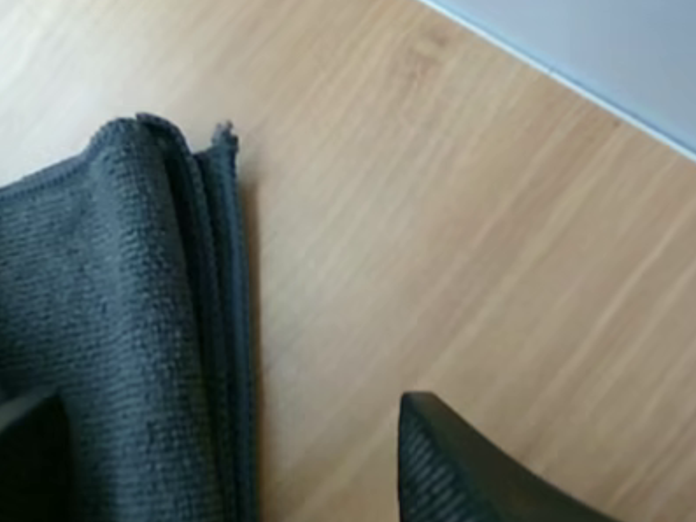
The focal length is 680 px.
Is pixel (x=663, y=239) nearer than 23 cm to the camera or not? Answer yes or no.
Yes.

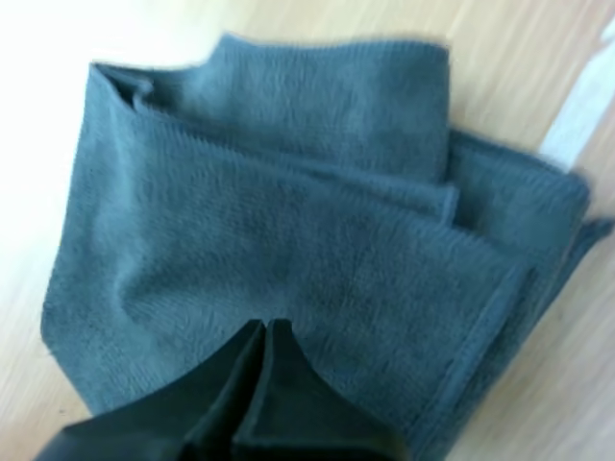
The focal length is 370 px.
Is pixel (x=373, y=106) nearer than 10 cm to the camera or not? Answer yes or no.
No.

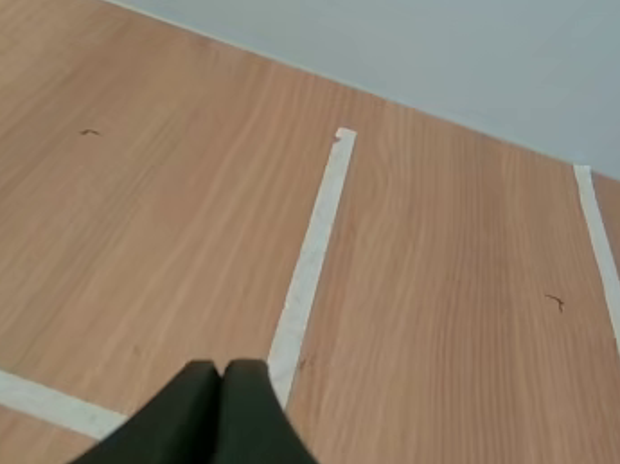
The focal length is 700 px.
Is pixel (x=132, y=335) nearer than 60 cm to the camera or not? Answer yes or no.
Yes.

